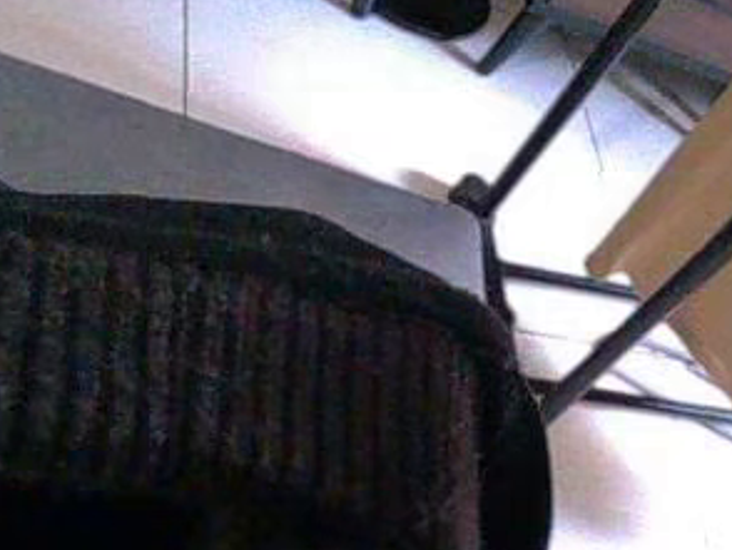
how much deeper in the frame is the spot at pixel (252, 172) than the spot at pixel (165, 312)
Tell me briefly.
Answer:
Close to 17.9 inches.
Report the depth value at the spot at pixel (292, 185). Answer in a sentence.
Answer:
I'd estimate 21.1 inches.
Tell me whether the spot at pixel (227, 294) is closer to the camera than the spot at pixel (18, 158). (Y/N)
Answer:
Y
Estimate, in the real 3D scene, the distance from the spot at pixel (165, 312) to the spot at pixel (18, 158). Tell me briefly.
Answer:
Close to 16.3 inches.
Check the photo: how much farther is the spot at pixel (700, 172) than the spot at pixel (168, 163)? Tell me briefly.
Answer:
Around 13.2 inches, I think.
